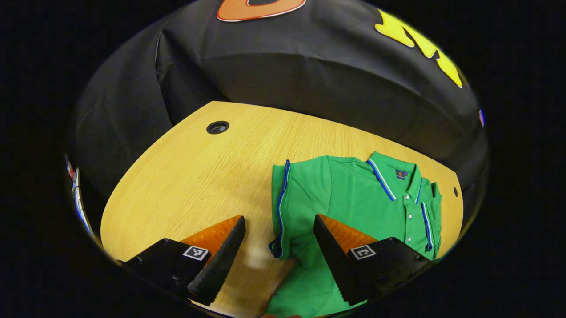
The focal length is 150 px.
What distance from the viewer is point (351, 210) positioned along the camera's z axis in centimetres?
16.9

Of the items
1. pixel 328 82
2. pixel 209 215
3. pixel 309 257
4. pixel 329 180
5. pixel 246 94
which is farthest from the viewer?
pixel 246 94

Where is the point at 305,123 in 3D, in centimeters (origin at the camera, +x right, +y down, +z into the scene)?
(5.3, -9.6, 32.2)

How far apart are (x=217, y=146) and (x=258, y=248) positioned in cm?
20.8

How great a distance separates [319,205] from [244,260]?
0.12 m

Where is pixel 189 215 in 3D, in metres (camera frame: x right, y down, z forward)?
(-0.127, 0.087, 0.148)

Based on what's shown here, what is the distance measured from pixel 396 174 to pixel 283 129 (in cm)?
26.1

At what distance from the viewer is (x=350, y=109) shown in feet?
0.99

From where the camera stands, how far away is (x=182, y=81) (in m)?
0.33

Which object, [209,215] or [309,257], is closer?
[309,257]

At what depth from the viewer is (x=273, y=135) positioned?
0.28 meters

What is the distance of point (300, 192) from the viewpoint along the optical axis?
0.615ft

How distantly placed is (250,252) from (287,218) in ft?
0.22

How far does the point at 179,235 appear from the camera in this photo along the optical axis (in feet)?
0.40

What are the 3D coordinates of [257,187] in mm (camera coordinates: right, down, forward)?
(-36, 46, 193)

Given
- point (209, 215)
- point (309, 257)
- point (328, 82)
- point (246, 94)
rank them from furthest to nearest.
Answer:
point (246, 94) > point (328, 82) > point (209, 215) > point (309, 257)

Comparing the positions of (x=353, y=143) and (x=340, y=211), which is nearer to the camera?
(x=340, y=211)

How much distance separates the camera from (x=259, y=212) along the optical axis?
16.6 centimetres

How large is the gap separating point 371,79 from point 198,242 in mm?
409

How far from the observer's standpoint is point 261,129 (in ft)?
0.96

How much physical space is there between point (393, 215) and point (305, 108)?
1.091 ft

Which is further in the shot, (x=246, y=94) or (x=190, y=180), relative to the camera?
(x=246, y=94)

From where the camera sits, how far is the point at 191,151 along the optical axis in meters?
0.23
